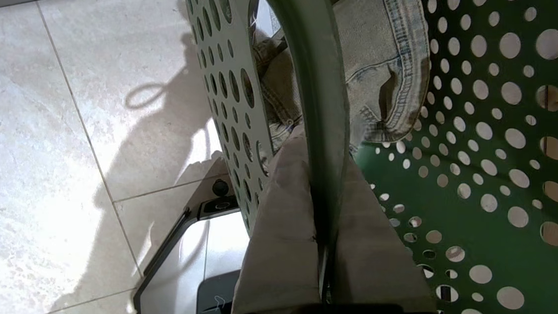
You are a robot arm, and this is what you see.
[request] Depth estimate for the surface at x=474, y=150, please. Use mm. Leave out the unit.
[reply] 241
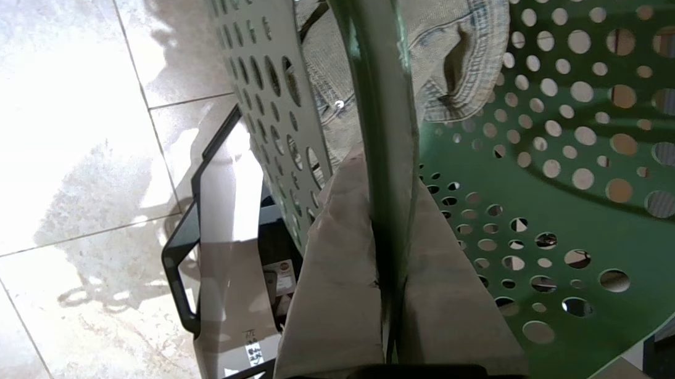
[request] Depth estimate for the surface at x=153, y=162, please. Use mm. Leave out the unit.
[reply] 793
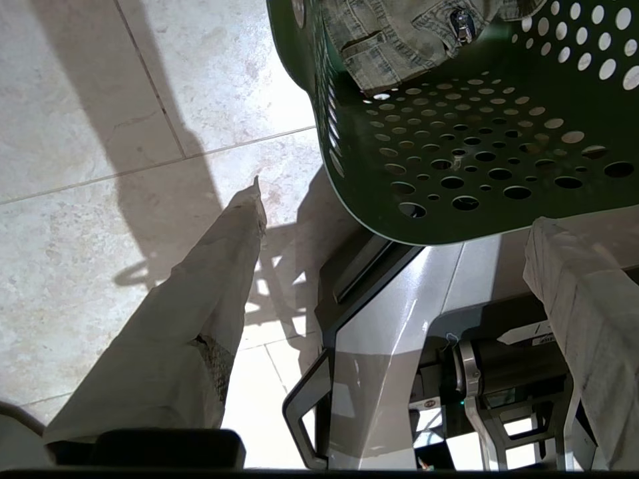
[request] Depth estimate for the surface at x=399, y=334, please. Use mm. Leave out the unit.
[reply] 407
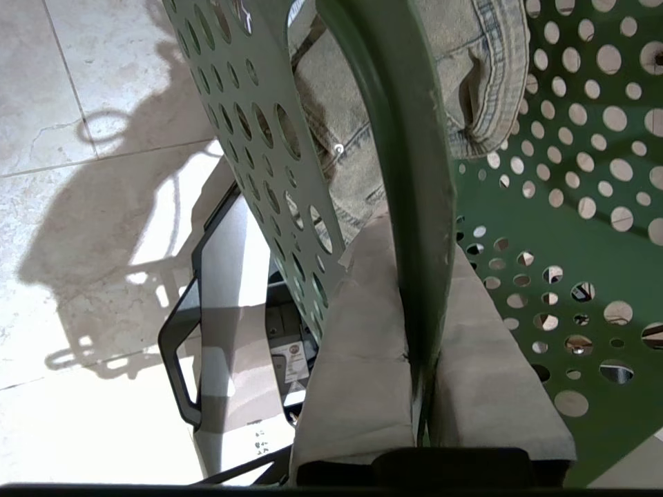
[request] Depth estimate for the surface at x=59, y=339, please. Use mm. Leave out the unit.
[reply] 846
